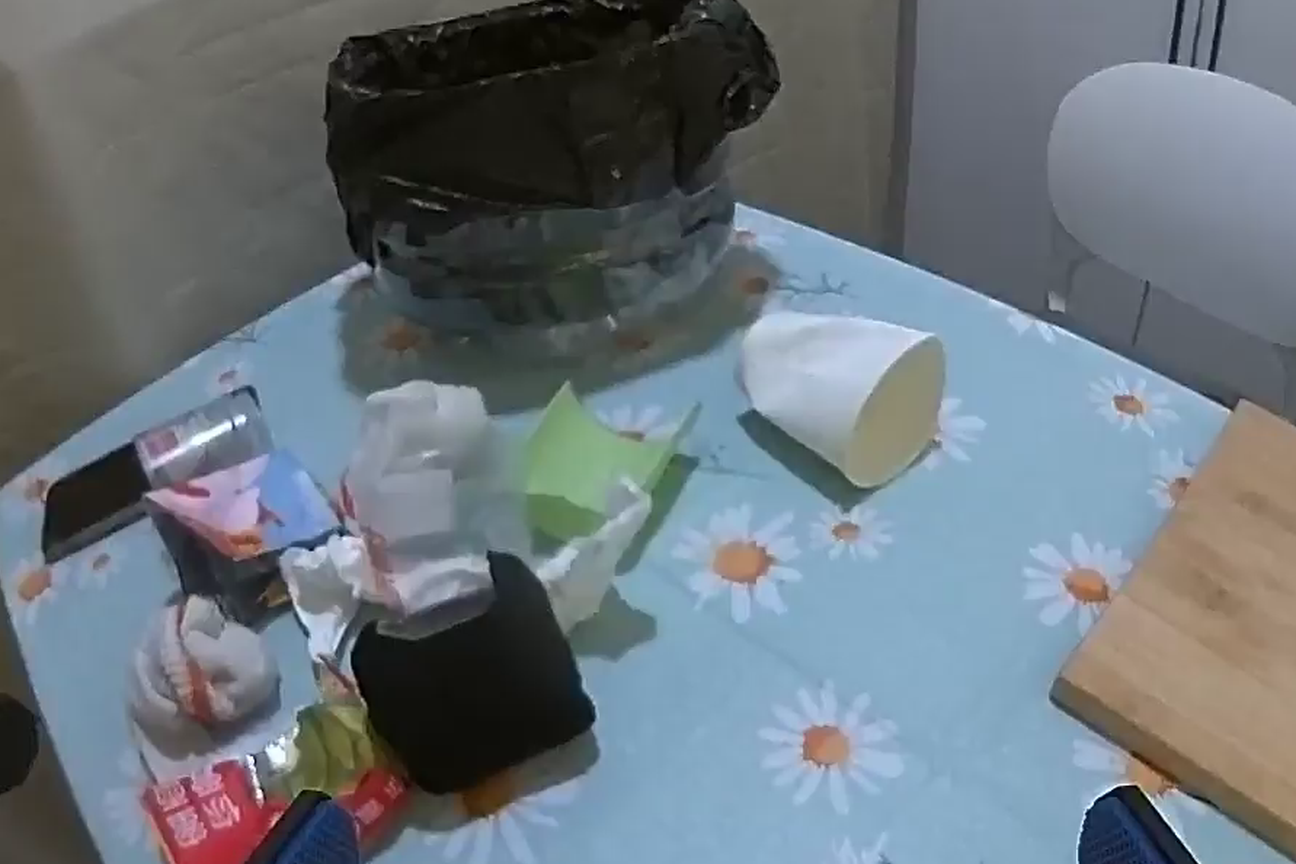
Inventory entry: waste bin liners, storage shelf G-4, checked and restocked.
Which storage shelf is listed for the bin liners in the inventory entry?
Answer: The bin liners are listed on shelf G-4.
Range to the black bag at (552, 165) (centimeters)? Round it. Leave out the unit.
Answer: 41
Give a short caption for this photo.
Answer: Litter and a lined bin on a table
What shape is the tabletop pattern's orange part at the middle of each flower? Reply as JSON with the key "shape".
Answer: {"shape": "round"}
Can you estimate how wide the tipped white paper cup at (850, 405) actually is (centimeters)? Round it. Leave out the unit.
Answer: 10
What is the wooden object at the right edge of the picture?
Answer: It looks like a wooden cutting board.
